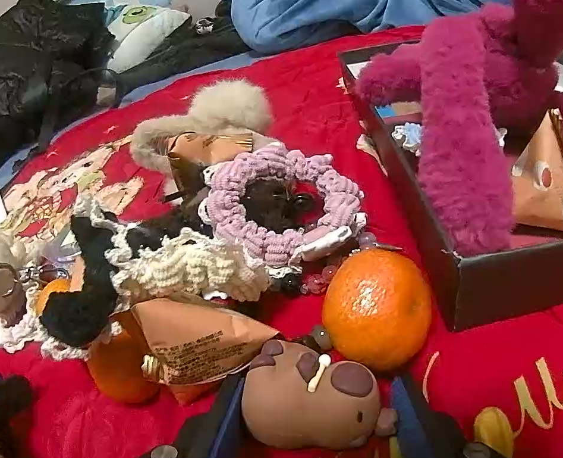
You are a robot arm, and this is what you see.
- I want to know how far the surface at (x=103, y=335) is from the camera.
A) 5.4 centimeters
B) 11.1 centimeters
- B
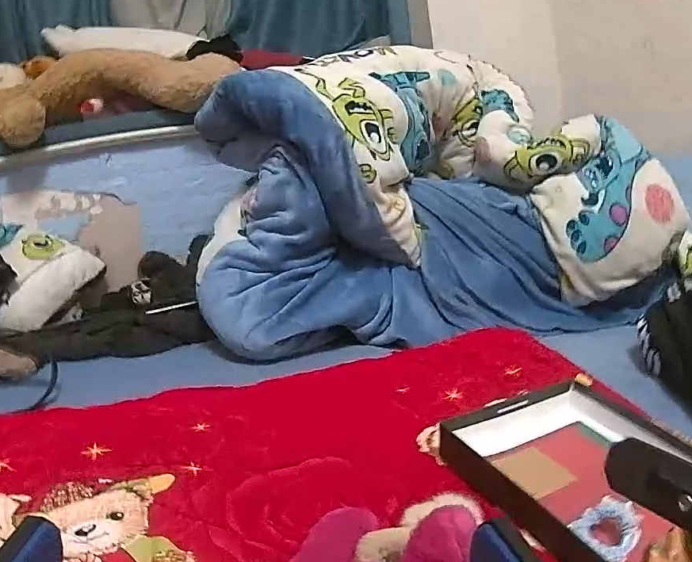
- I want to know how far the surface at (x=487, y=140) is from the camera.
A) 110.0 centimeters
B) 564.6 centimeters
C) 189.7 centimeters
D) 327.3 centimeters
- A
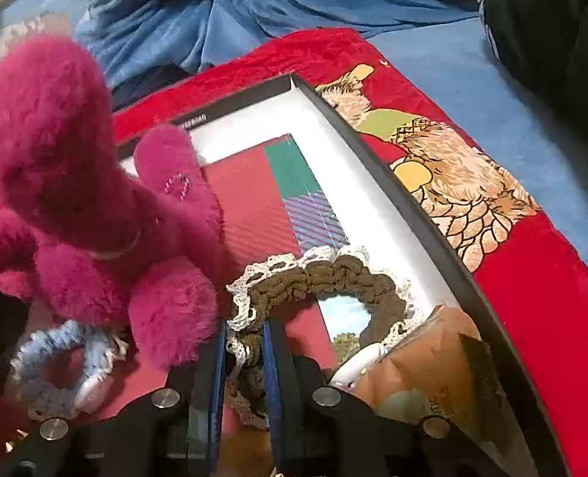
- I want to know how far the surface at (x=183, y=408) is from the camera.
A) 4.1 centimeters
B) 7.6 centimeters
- B
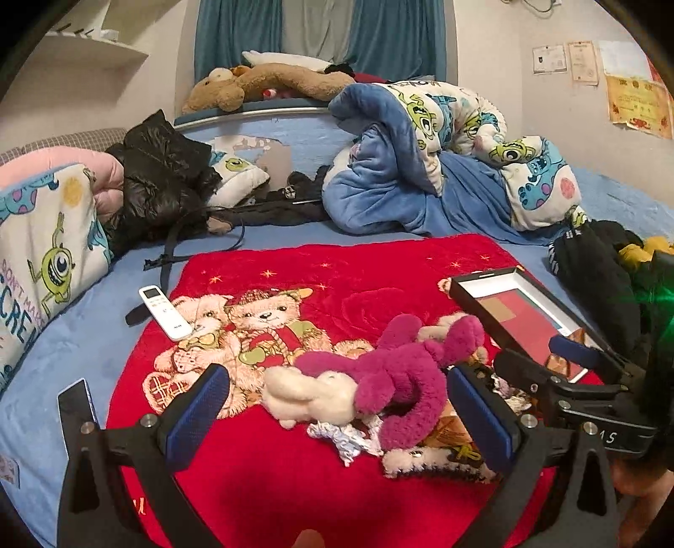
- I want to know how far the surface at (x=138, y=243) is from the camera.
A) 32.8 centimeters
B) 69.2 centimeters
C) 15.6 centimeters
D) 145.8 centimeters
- B
